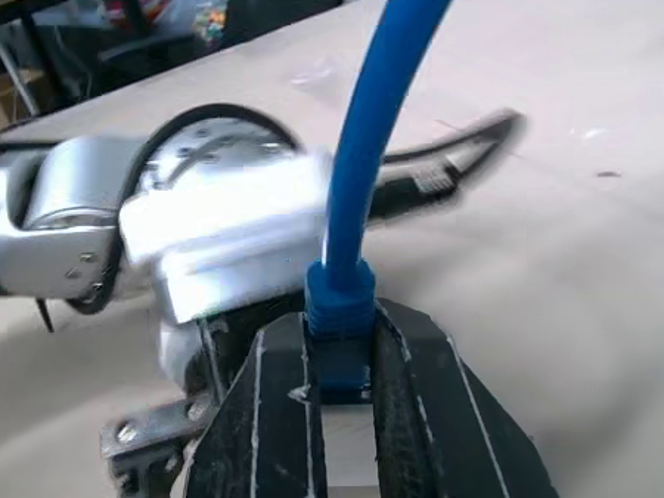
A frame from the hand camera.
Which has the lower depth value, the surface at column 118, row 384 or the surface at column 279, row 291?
The surface at column 279, row 291.
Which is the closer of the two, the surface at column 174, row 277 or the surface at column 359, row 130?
The surface at column 359, row 130.
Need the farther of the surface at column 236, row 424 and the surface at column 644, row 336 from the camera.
The surface at column 644, row 336.
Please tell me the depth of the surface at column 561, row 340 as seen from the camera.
About 23.0 cm.
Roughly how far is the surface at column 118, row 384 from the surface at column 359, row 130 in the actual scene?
About 21.8 cm.
